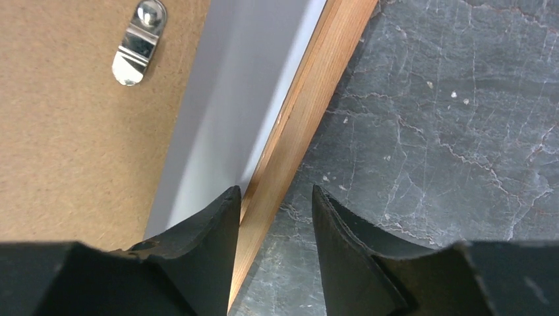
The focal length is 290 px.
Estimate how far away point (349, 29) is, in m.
0.126
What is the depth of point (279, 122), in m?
0.140
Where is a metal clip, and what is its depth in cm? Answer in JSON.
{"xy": [136, 47], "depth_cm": 13.8}
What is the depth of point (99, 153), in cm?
15.2
